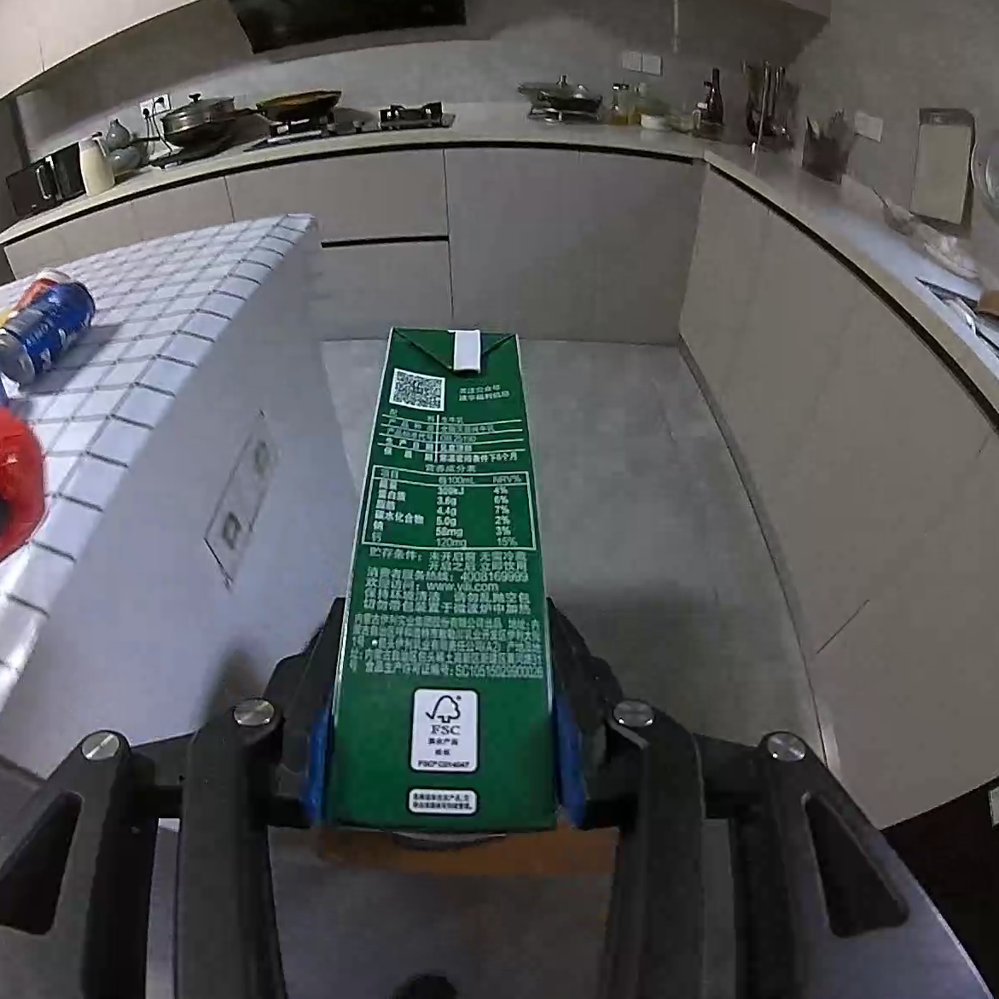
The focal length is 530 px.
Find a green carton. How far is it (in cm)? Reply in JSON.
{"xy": [444, 665], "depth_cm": 8.8}
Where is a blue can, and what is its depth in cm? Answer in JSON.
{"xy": [37, 334], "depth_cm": 36.1}
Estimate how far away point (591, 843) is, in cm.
46.7
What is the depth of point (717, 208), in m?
1.305
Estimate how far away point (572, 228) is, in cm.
157.8
